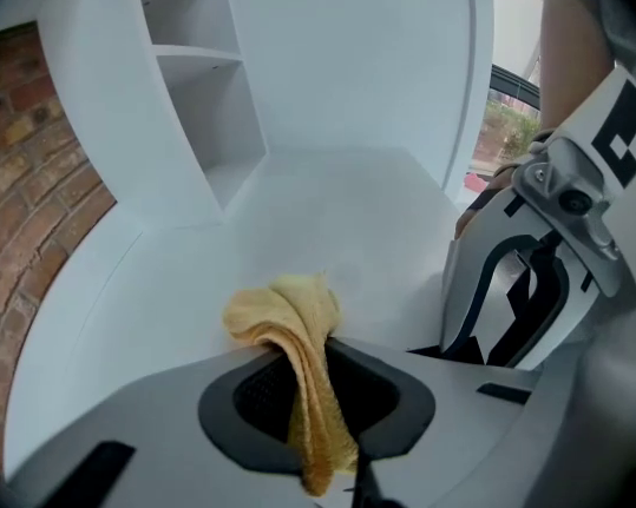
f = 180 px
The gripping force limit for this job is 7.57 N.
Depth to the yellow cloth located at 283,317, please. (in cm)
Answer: 9.5
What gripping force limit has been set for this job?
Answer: 7.57 N
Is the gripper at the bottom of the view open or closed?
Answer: Closed on something
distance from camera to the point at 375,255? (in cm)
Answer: 19.0
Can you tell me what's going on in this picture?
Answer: A gripper holds a yellow cloth over a white surface with white shelves beside it, while a second gripper device and a person's arm are visible on the right and a brick wall on the left.
